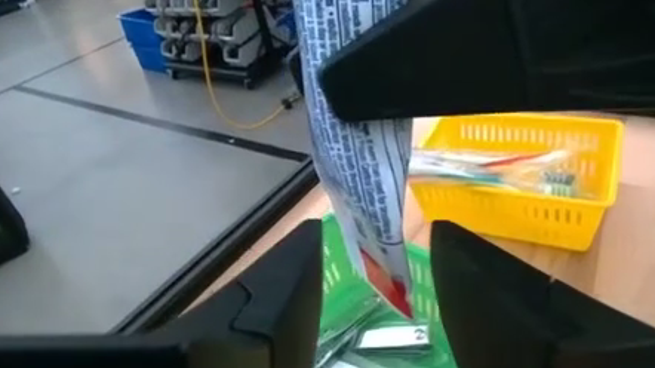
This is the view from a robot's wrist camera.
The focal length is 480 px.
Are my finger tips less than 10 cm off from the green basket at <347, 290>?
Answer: No.
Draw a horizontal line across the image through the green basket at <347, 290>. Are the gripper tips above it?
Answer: Yes.
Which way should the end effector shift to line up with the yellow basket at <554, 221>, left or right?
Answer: Right.
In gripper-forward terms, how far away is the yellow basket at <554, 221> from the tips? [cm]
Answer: 20.9 cm.
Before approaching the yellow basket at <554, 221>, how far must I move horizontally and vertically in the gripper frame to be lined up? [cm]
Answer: Right 14.5 cm, then down 10.1 cm.
